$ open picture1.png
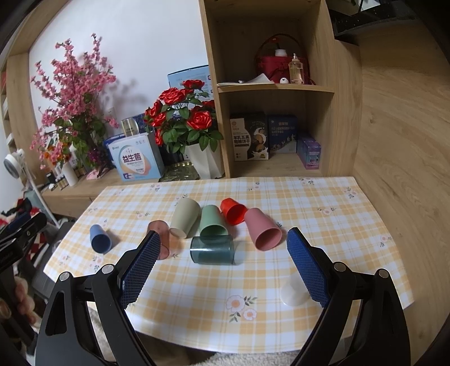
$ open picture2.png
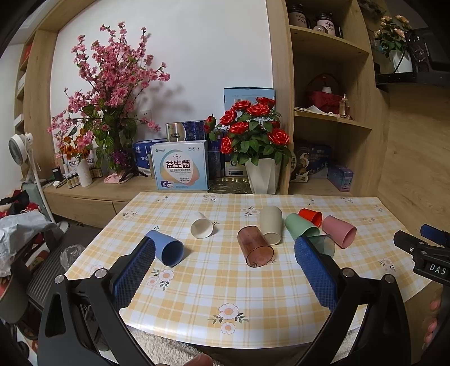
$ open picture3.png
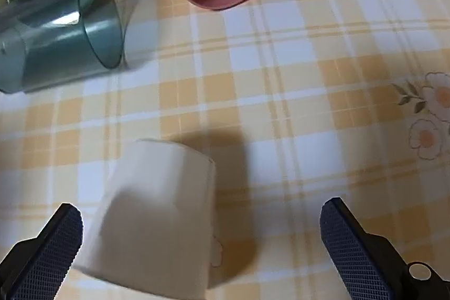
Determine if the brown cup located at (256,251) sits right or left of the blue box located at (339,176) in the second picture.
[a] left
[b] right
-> [a] left
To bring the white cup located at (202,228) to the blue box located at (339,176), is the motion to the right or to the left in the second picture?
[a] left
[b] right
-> [b] right
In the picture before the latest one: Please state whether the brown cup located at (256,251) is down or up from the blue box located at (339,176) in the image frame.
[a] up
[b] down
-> [b] down
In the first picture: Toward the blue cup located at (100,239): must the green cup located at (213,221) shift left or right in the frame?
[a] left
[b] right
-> [a] left
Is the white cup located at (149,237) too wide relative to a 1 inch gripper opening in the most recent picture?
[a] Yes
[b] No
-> [a] Yes
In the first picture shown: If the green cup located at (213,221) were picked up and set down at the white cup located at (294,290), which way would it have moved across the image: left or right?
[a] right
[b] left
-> [a] right
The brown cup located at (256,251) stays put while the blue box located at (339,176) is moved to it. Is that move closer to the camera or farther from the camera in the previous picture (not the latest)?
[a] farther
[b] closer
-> [b] closer
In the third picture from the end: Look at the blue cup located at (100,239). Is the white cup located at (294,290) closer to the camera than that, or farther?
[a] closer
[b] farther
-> [a] closer
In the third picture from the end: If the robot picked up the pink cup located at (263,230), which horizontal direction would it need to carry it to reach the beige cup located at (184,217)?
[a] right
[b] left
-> [b] left
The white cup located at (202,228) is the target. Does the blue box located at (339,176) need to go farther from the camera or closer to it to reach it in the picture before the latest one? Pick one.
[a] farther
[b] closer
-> [b] closer
